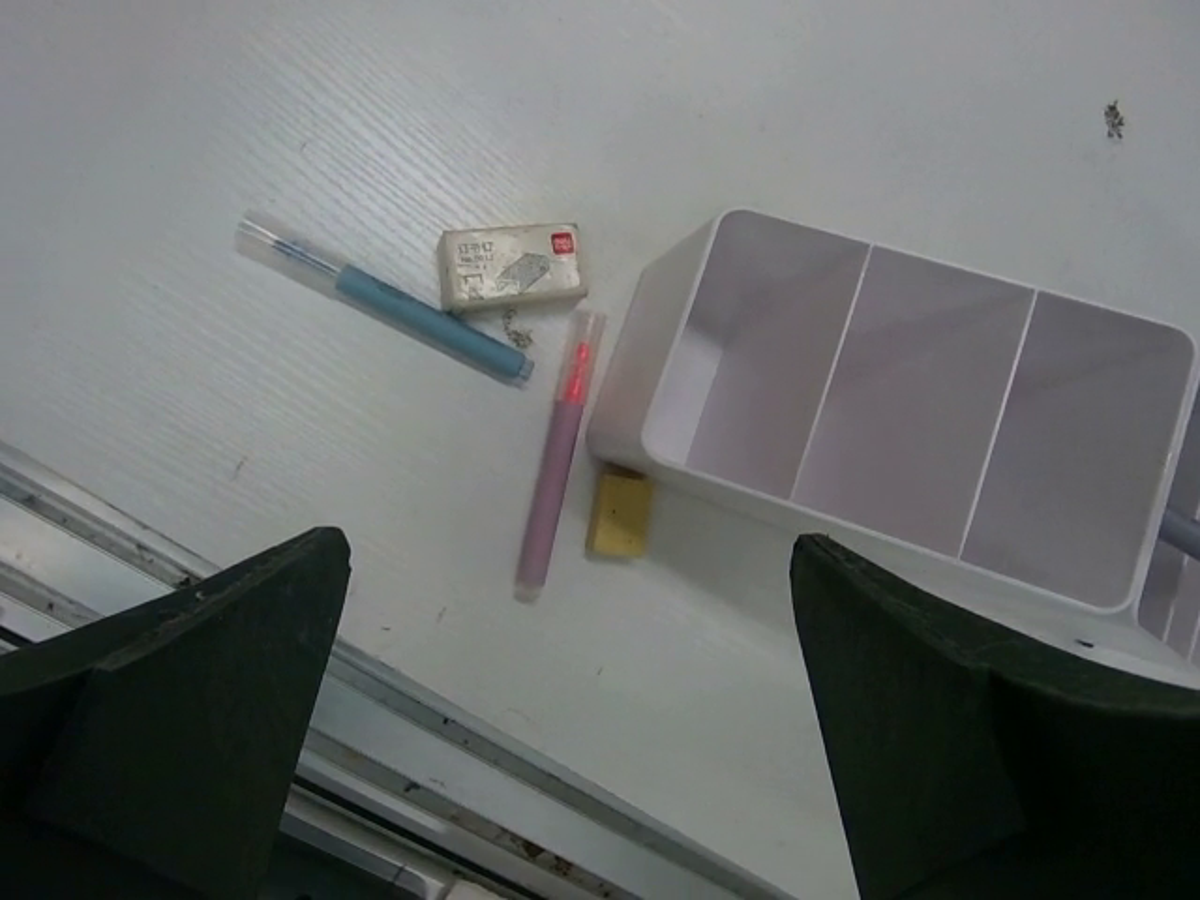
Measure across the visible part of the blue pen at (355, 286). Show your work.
Physical size ≈ 11.9 cm
Endpoints: (239, 225), (525, 377)
Apparent size = sqrt((525 - 239)^2 + (377 - 225)^2) = 324 px
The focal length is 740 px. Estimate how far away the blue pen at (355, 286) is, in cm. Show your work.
Distance = focal length * physical size / apparent size = 740 * 11.9 / 324 = 27.2 cm
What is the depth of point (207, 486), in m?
0.266
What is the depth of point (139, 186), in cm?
25.8
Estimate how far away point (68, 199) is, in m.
0.252
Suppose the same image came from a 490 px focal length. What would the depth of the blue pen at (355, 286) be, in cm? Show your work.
Distance = focal length * physical size / apparent size = 490 * 11.9 / 324 = 18.0 cm
